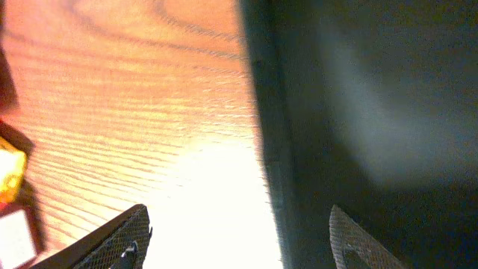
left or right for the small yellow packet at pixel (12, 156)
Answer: left
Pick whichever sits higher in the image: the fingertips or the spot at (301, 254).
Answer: the fingertips
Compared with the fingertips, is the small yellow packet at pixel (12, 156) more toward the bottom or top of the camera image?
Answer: top
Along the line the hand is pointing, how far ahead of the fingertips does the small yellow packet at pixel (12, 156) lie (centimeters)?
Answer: 14.0
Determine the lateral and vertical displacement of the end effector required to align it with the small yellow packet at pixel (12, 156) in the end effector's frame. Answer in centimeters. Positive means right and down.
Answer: (-23.0, 5.2)
